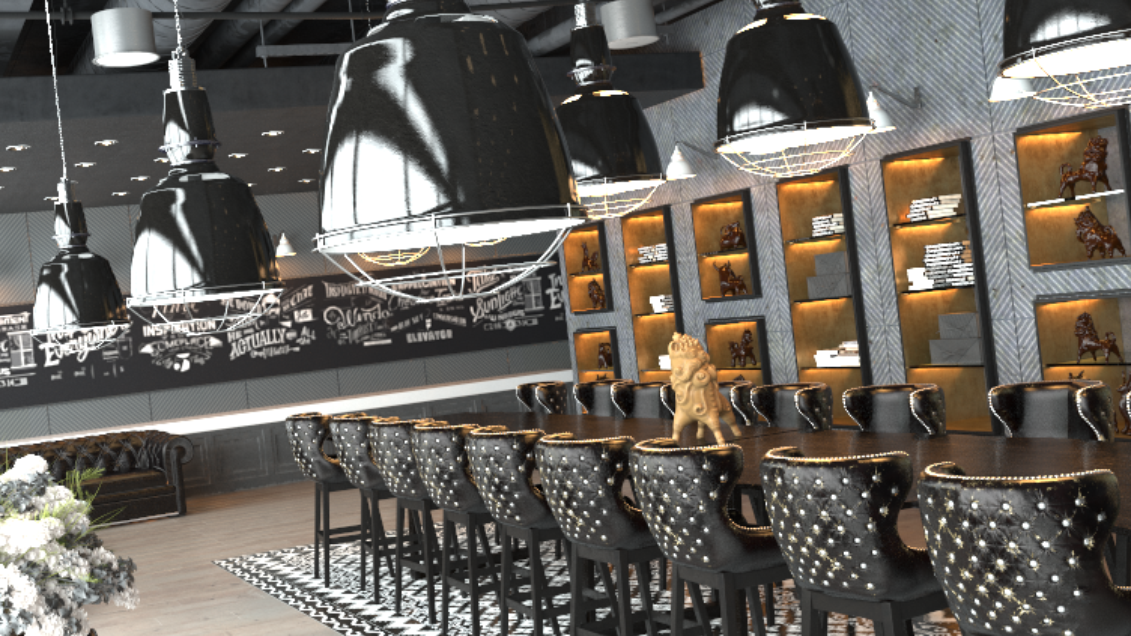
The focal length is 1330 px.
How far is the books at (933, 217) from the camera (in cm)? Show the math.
Opposite edges: (910, 222), (956, 216)
Real span ≈ 30.6 cm
Apparent span = sqrt((956 - 910)^2 + (222 - 216)^2) = 46 px
Depth = focal length * real span / apparent span = 1330 * 30.6 / 46 = 884.7 cm
